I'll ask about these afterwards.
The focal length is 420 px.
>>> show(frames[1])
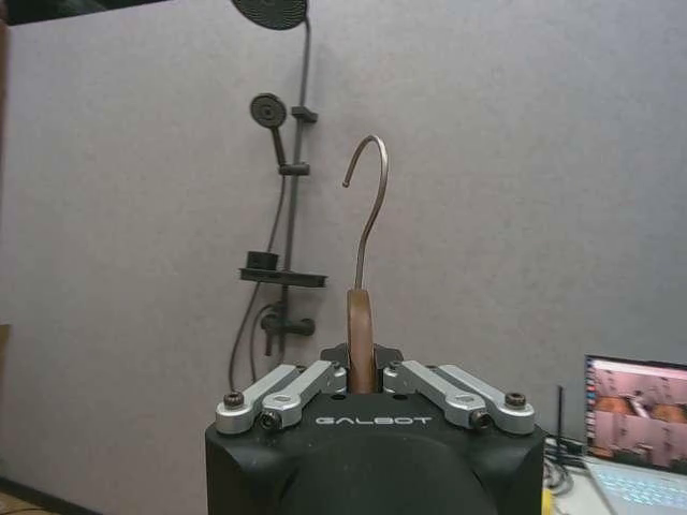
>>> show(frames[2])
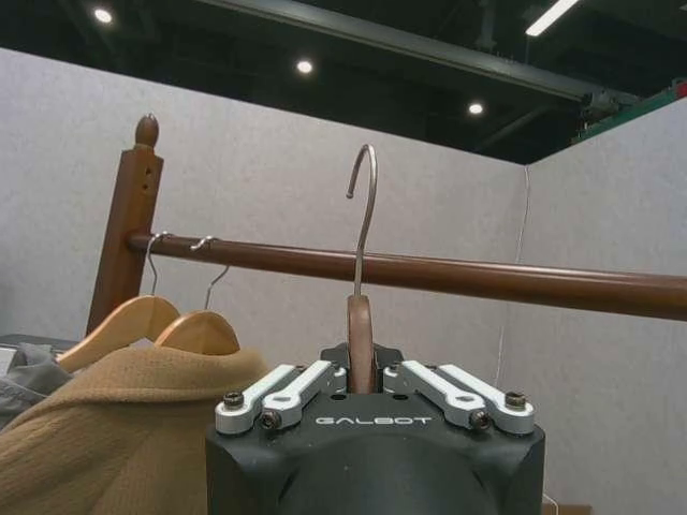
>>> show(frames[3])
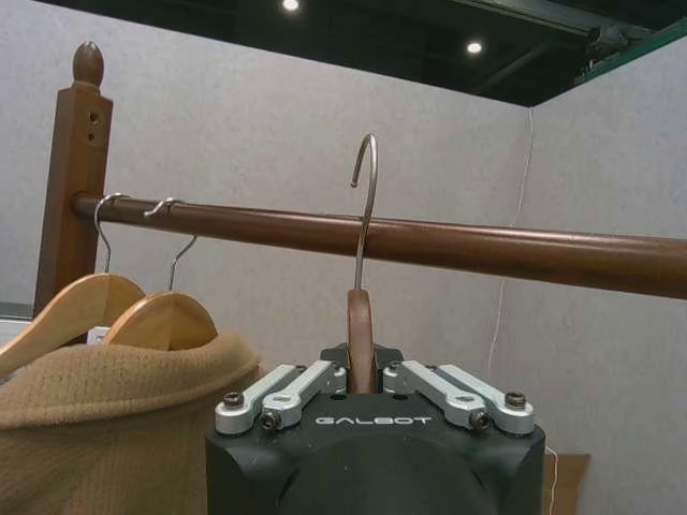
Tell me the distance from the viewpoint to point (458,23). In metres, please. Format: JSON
{"estimate_m": 3.14}

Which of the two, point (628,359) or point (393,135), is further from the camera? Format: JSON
{"estimate": "point (393,135)"}

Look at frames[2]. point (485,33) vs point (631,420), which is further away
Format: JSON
{"estimate": "point (485,33)"}

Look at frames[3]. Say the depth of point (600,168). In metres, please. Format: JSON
{"estimate_m": 1.55}

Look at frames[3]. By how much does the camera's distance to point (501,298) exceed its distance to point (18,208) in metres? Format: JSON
{"estimate_m": 0.46}

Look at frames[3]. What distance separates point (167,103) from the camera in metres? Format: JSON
{"estimate_m": 1.69}

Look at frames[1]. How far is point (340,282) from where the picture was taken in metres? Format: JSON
{"estimate_m": 1.40}

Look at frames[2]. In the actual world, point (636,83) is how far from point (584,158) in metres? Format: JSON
{"estimate_m": 2.20}

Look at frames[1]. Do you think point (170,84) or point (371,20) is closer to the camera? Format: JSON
{"estimate": "point (371,20)"}

